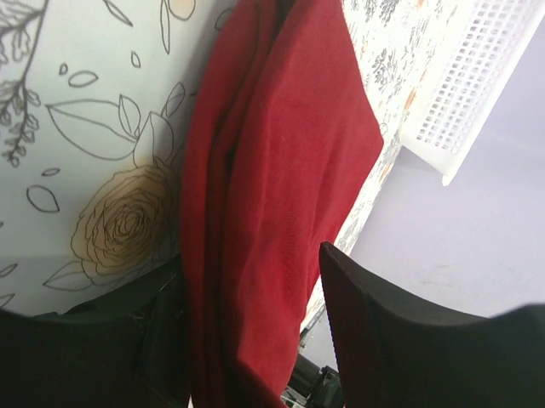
Determine whether the spot at (x=43, y=180) is positioned at a distance of less than 9 cm from the camera. -> yep
Okay, the spot at (x=103, y=76) versus the spot at (x=333, y=120): which one's closer to the camera? -> the spot at (x=103, y=76)
Please tell me whether the spot at (x=164, y=262) or the spot at (x=496, y=248) is farther from the camera. -> the spot at (x=496, y=248)
